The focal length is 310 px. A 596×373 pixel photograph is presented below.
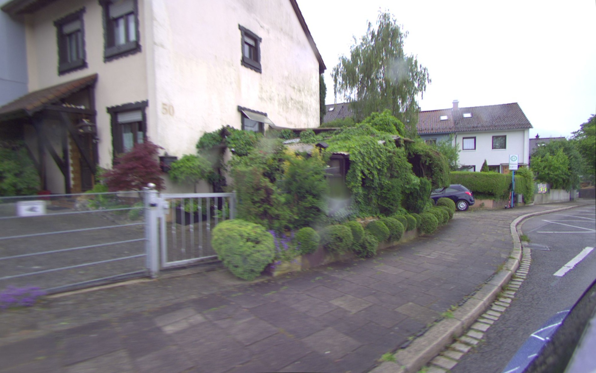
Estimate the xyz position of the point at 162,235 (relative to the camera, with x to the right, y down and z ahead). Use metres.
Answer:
(-2.70, 1.04, 6.34)

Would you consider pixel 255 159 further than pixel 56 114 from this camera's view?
No

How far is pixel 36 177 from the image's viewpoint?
9.97 metres

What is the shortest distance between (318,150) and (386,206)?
228cm

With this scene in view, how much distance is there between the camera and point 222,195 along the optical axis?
15.4 feet

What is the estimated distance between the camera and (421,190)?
8393 millimetres

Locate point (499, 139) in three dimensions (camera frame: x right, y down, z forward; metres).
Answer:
(19.84, -4.06, 29.73)

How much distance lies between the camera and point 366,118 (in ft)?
38.2

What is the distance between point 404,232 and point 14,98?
1200cm

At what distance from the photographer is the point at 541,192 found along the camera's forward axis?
984 inches

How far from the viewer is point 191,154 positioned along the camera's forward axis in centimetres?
796

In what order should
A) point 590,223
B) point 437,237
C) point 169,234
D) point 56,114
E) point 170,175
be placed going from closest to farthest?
point 169,234
point 170,175
point 437,237
point 56,114
point 590,223

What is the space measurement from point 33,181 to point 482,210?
1916 cm

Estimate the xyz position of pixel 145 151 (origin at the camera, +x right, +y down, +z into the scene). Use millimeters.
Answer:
(-3250, -653, 6738)

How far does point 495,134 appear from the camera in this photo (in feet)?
96.8

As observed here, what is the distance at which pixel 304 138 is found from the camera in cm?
919

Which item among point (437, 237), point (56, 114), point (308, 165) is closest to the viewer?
point (308, 165)

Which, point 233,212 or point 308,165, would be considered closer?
point 233,212

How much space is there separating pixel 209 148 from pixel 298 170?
3.90 meters

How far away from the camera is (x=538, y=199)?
24151 mm

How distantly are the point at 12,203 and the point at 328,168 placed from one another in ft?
28.0

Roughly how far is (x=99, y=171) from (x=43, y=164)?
3.23 metres
